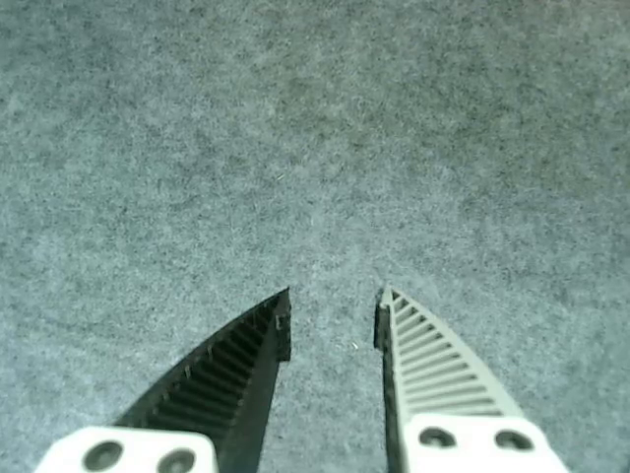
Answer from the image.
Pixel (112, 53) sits 18.4 cm from the camera.
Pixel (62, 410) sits 16.5 cm from the camera.
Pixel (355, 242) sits 17.6 cm from the camera.
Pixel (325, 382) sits 16.9 cm from the camera.
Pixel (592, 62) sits 19.2 cm from the camera.
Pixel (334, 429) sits 16.7 cm from the camera.
